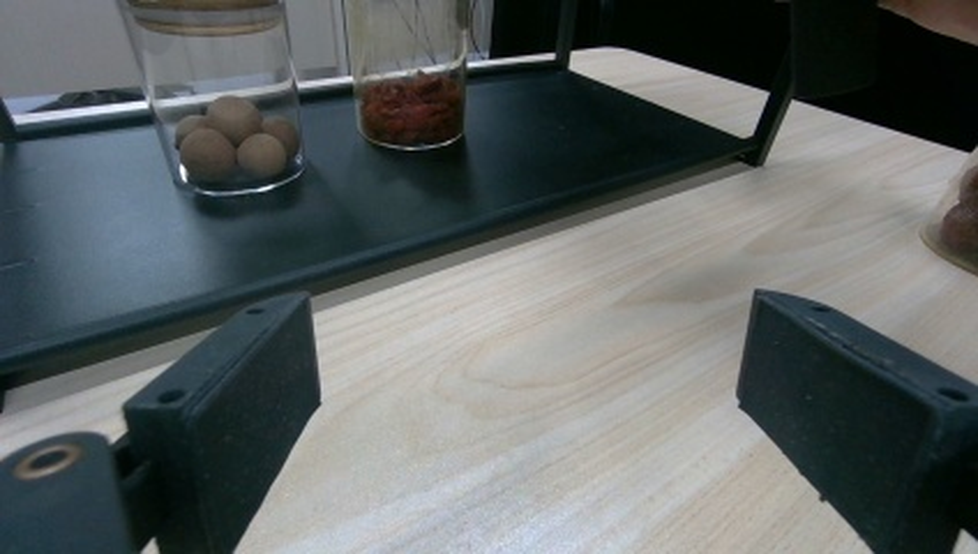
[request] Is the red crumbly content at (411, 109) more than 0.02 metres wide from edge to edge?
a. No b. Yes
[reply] b
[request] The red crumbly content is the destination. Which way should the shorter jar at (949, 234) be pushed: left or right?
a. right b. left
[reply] b
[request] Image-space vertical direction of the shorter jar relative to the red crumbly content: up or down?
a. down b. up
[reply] a
